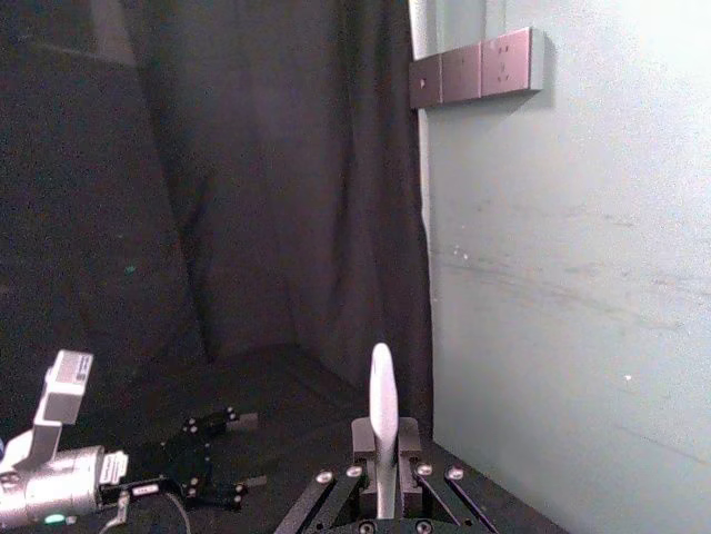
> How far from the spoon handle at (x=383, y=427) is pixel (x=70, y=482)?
Approx. 15.3 inches
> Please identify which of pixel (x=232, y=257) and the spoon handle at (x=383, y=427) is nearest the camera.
The spoon handle at (x=383, y=427)
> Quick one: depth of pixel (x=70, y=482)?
Approx. 15.4 inches
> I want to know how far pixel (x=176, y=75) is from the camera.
Approx. 29.4 inches
